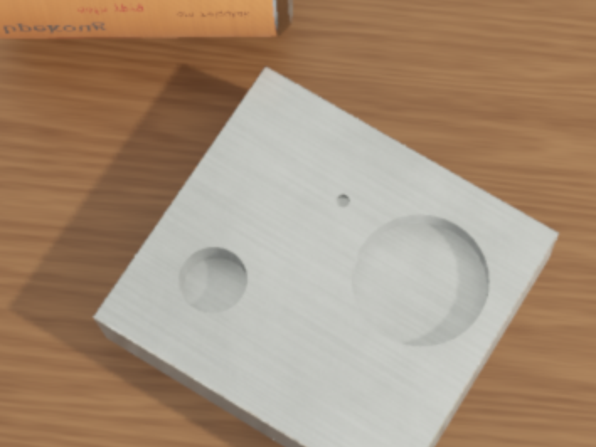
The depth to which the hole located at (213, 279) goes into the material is 1.3 centimetres.
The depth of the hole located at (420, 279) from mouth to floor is 0.9 centimetres.
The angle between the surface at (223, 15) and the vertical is 10 degrees.
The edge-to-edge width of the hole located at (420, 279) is 4.7 centimetres.
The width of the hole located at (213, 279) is 2.3 centimetres.
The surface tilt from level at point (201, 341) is 0 degrees.
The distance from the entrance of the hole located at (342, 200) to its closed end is 0.3 centimetres.
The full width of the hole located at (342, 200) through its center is 0.5 centimetres.
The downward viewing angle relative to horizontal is 72 degrees.
